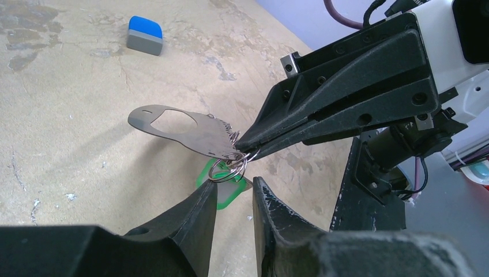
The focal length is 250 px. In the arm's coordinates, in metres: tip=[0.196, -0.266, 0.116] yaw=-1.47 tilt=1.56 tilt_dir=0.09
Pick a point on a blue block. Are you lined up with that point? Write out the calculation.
Blue block: pixel (145, 34)
Going straight down, the gripper lands at: (184, 240)
Gap right in the image ≈ -0.104 m
Gap up in the image ≈ 0.238 m
Image right, in the arm's axes = (cos(yaw), sin(yaw)) = (cos(-1.47), sin(-1.47)) = (0.101, -0.995)
Image up, in the arm's axes = (-sin(yaw), cos(yaw)) = (0.995, 0.101)
Move = gap right * image right + gap up * image up = -0.104 * (0.101, -0.995) + 0.238 * (0.995, 0.101) = (0.226, 0.128) m
New position = tip + move = (0.196, -0.266) + (0.226, 0.128) = (0.422, -0.138) m
Length of the move = sqrt(0.226^2 + 0.128^2) = 0.260 m
Lined up (within 0.02 m)? 0.260 >= 0.02, so no
